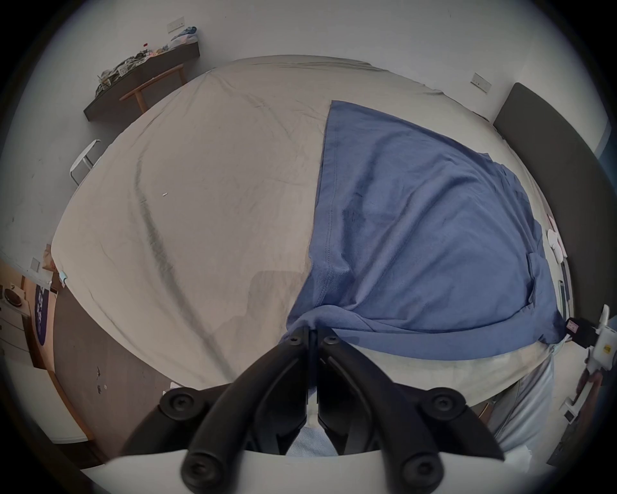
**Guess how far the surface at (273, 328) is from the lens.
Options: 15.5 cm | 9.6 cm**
15.5 cm

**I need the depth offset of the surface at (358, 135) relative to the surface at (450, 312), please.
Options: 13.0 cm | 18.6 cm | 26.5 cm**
13.0 cm

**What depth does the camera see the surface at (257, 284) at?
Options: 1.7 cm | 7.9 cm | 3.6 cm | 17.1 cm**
17.1 cm

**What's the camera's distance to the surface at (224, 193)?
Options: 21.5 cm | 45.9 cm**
21.5 cm

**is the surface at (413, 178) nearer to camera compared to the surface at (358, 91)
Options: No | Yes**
Yes

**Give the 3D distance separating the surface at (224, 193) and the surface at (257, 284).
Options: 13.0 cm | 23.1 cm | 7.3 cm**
13.0 cm

